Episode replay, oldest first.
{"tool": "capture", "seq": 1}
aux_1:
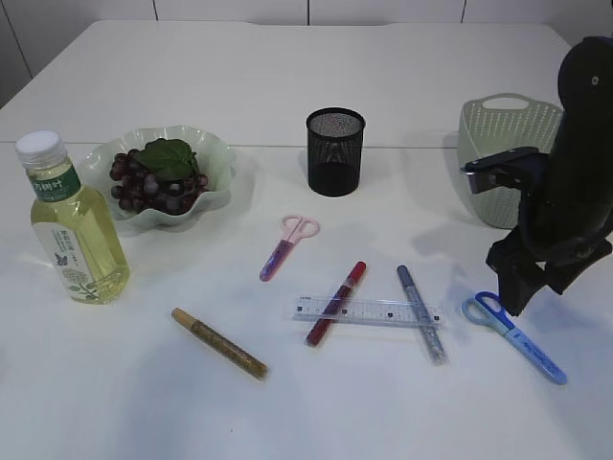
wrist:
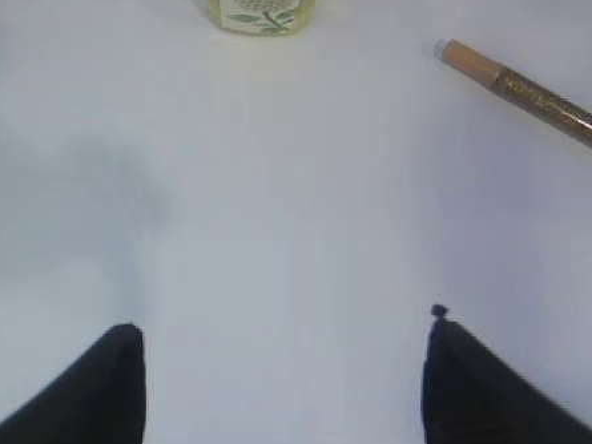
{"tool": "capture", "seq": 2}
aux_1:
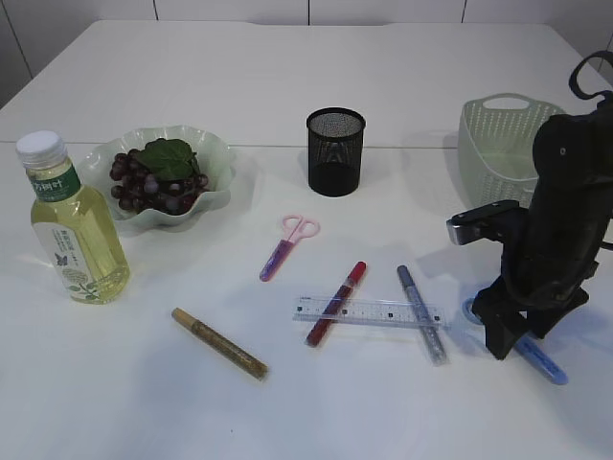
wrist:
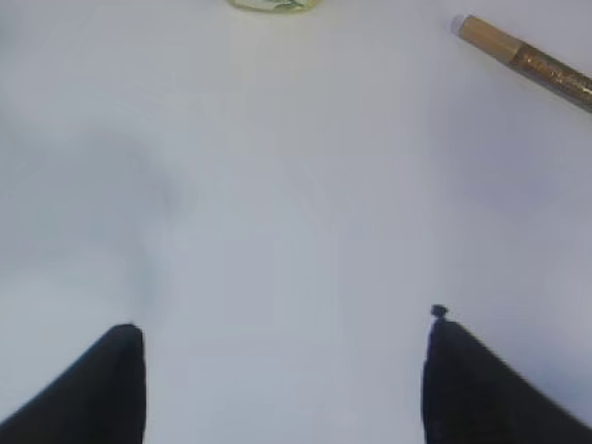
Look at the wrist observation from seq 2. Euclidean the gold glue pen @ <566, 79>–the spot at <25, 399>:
329 millimetres
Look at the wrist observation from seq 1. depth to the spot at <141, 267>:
344 millimetres
